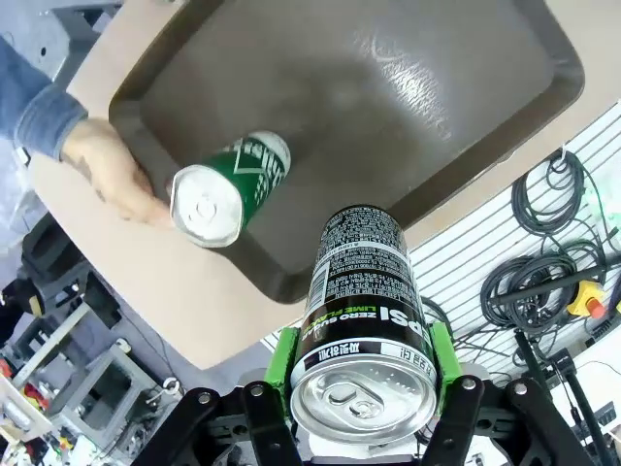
Depth estimate for the spot at x=194, y=224, please. (Unit: centimeters)
21.6 cm
What depth does the camera see the spot at x=512, y=193 at? (Unit: centimeters)
59.8 cm
Kindly provide the distance between the spot at x=363, y=210 and the spot at x=50, y=148. (Unit: centimeters)
28.5 cm
Compared to the spot at x=363, y=210, how much farther from the lens is the spot at x=177, y=44? (Unit: centimeters)
9.5 cm
What's the distance from my viewpoint to the spot at x=101, y=386? (Unit: centimeters)
203.4 cm
i need the depth for the spot at x=287, y=363
(Unit: centimeters)
11.9 cm
